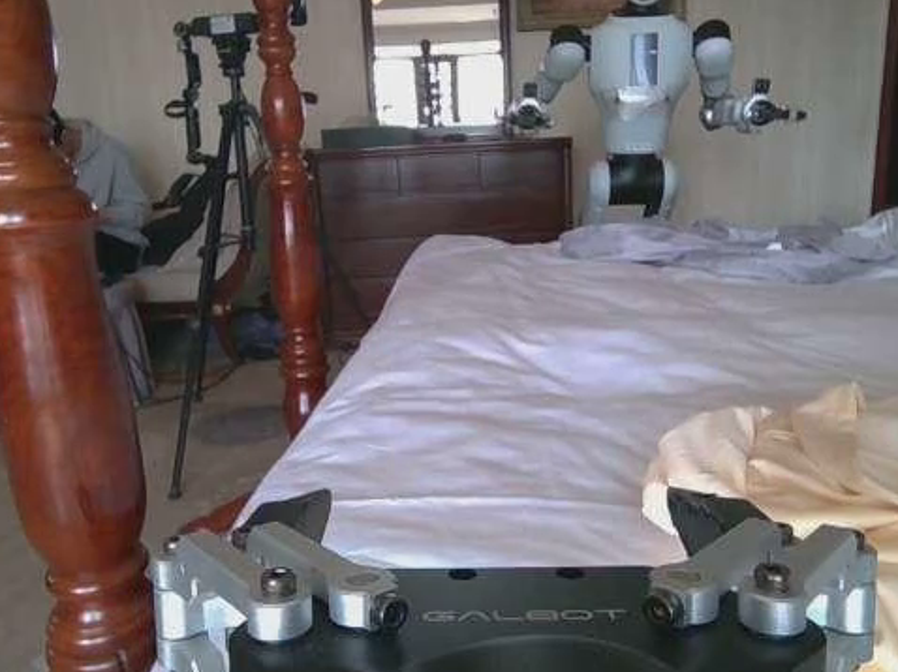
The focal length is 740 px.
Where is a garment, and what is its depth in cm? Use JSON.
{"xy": [106, 175], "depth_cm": 303.5}
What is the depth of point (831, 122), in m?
3.623
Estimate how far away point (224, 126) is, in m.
2.081
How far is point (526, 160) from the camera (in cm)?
326.5
